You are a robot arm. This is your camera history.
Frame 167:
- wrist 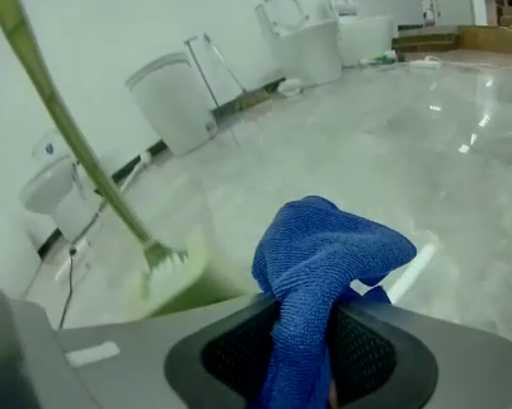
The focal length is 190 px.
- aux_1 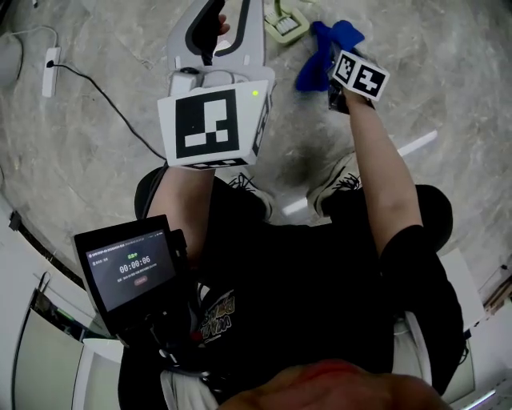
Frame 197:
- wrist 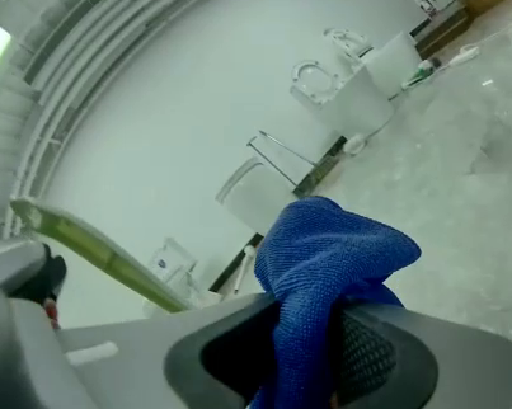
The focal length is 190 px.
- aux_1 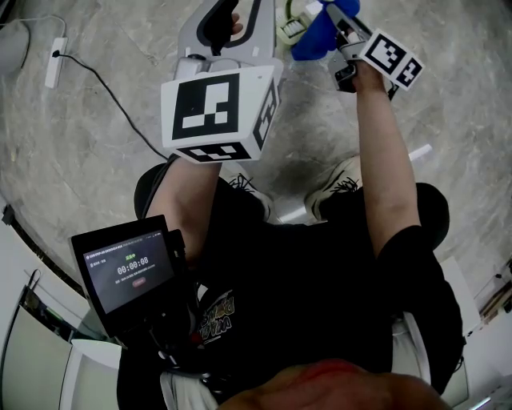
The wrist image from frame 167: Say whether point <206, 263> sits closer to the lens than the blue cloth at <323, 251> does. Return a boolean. False
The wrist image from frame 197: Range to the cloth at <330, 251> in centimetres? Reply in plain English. The distance from the camera to the cloth at <330, 251> is 8.7 cm.
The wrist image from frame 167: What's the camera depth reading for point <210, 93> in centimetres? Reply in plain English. Point <210, 93> sits 155.3 cm from the camera.
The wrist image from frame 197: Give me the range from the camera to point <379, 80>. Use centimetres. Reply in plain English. Looking through the camera, point <379, 80> is about 120.6 cm away.
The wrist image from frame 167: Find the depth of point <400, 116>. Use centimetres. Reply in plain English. The camera is separated from point <400, 116> by 37.8 cm.
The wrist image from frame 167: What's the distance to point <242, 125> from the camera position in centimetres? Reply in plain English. Point <242, 125> is at a depth of 100.2 cm.
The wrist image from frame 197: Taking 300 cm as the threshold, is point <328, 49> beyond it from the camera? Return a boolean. False
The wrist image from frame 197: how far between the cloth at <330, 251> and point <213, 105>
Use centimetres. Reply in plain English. Point <213, 105> lies at a distance from the cloth at <330, 251> of about 194.5 cm.
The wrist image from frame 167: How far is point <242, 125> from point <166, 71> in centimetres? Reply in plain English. The Euclidean distance from point <242, 125> to point <166, 71> measures 44.9 cm.
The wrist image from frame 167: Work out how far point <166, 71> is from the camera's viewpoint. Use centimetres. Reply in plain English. The depth at point <166, 71> is 77.5 cm.
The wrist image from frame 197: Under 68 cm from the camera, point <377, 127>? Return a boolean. False
